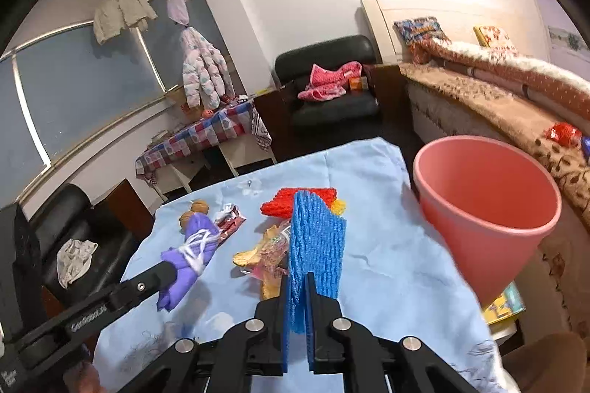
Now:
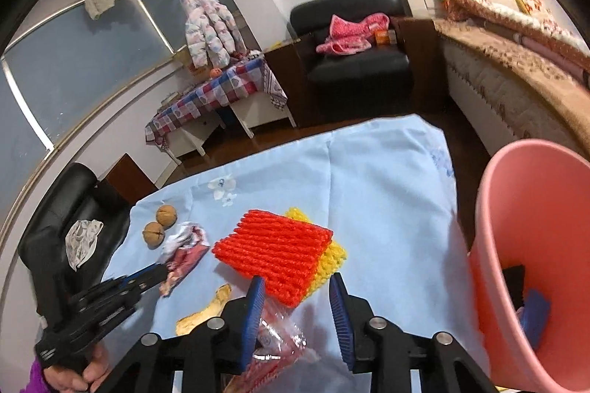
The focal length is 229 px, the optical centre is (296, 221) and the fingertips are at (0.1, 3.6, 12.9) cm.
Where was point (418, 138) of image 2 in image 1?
[381, 149]
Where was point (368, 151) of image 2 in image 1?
[351, 159]
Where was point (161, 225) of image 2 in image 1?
[197, 213]
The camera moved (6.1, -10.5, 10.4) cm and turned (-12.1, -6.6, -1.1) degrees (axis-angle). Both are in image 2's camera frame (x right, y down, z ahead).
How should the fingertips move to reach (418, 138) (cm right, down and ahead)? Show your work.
Same point in image 1: (381, 149)
Lens distortion: significant, but it mostly cancels in the depth
Corrected for the turn = (381, 149) rotated by (12.1, 6.6, 1.1) degrees = (425, 87)
Disparity in y = 87 - 138 = -51 px
Pixels from centre = 87 - 221 = -134 px
Depth = (focal length × move down - pixels from centre × move ahead) / disparity = (229 × (-10.5) - (-134) × 10.4) / (-51) = (-2404.5 - (-1393.6)) / (-51) = -1010.9 / (-51) = 19.8 cm
Right of the camera ≈ 12.5 cm
Down from the camera ≈ -8.6 cm
From the fingertips = (right, down, depth) - fingertips = (12.5, -8.6, 19.8) - (0.1, 3.6, 12.9) = (12.4, -12.2, 6.9) cm
If I closed now, would that point be between the fingertips? no
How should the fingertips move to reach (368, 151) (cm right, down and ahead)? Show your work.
Same point in image 1: (351, 159)
Lens distortion: small
Corrected for the turn = (351, 159) rotated by (12.1, 6.6, 1.1) degrees = (388, 101)
Disparity in y = 101 - 151 = -50 px
Pixels from centre = 101 - 221 = -120 px
Depth = (focal length × move down - pixels from centre × move ahead) / disparity = (229 × (-10.5) - (-120) × 10.4) / (-50) = (-2404.5 - (-1248)) / (-50) = -1156.5 / (-50) = 23.1 cm
Right of the camera ≈ 7.8 cm
Down from the camera ≈ -7.6 cm
From the fingertips = (right, down, depth) - fingertips = (7.8, -7.6, 23.1) - (0.1, 3.6, 12.9) = (7.7, -11.2, 10.2) cm
If I closed now, would that point be between the fingertips? no
